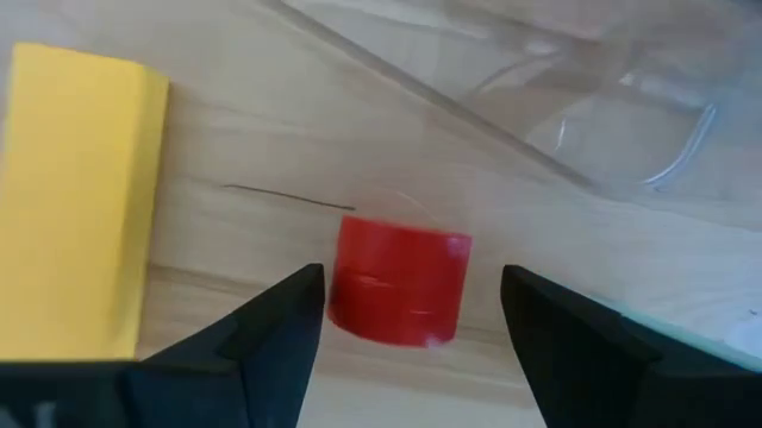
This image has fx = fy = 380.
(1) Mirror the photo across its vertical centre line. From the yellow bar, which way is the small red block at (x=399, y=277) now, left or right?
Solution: left
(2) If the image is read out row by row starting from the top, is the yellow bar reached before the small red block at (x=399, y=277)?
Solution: yes
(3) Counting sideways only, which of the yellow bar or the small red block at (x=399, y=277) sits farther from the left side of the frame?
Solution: the small red block
